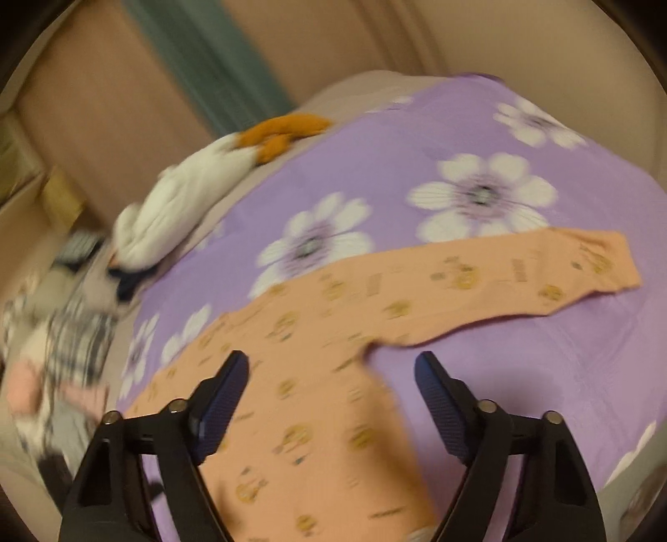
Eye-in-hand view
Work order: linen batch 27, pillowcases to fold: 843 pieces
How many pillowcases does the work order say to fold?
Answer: The work order says to fold 843 pillowcases.
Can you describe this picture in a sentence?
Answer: Two dark gripper fingers reach over a bed where a light orange printed garment is spread out, with bundled fabric and other soft items further back.
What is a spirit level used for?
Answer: A spirit level is used to check whether a surface is perfectly horizontal or vertical.
Point (520, 108) from the point at (316, 400), distance?
Answer: 718 mm
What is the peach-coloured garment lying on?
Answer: It is lying on a purple sheet with large white flowers.
Of point (520, 108) and the point at (316, 400), which is a longer way from the camera?
Answer: point (520, 108)
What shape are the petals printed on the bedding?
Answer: The petals are rounded ovals that spread out from a central disc.
